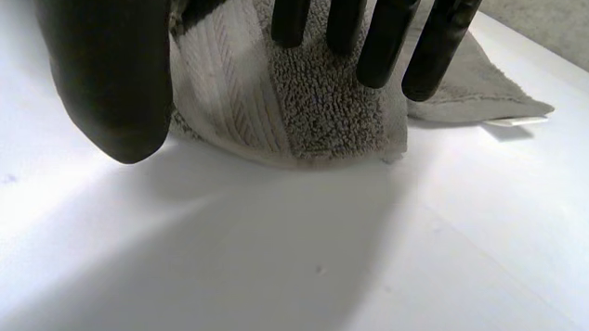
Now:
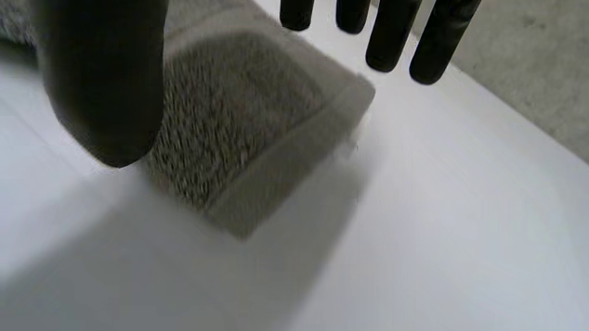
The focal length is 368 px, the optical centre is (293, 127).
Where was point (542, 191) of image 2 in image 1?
out of view
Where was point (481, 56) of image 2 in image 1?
out of view
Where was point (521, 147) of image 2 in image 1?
out of view
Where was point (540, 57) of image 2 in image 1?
out of view
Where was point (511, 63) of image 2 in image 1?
out of view
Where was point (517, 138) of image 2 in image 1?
out of view
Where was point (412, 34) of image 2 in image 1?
[545, 48]
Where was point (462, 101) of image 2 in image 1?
out of view
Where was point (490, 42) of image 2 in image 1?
out of view
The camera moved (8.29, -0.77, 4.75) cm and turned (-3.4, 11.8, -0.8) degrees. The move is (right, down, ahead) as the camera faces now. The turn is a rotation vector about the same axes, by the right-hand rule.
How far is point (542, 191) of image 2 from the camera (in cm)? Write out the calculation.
Same point in image 1: out of view, so can't triangulate
Estimated depth ≈ 41.2 cm
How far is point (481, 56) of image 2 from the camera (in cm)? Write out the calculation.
Same point in image 1: out of view, so can't triangulate
Estimated depth ≈ 54.5 cm
